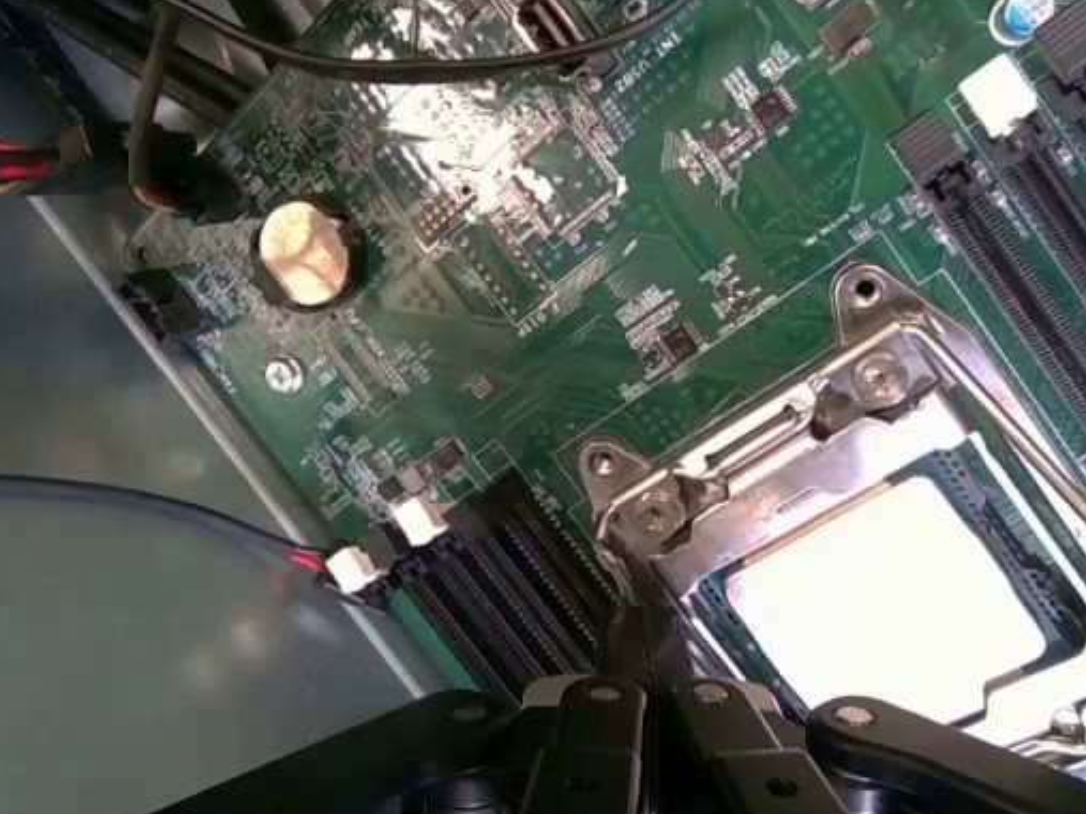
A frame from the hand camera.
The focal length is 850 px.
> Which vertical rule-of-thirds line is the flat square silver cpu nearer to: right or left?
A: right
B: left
A
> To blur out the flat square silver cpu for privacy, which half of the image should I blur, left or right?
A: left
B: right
B
